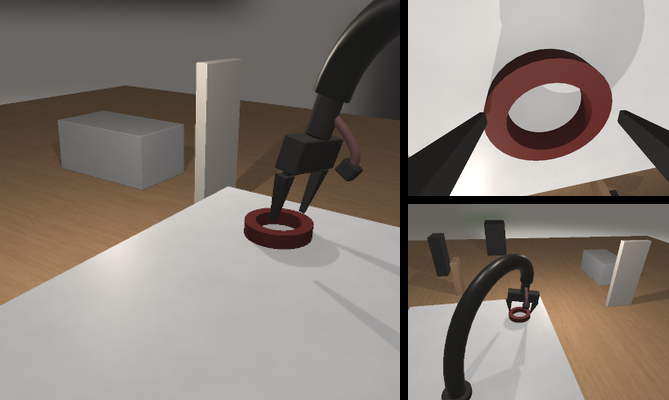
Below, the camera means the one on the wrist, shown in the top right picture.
Out of the spot at (589, 194) and the spot at (667, 107), closest to the camera is the spot at (667, 107).
From where the picture was taken, the spot at (651, 76) is about 6 inches away.
The spot at (612, 77) sits 6 inches from the camera.
The spot at (535, 0) is at a depth of 4 inches.
The spot at (414, 38) lies at roughly 4 inches from the camera.
Along the camera's viewing axis, the spot at (652, 100) is 7 inches out.
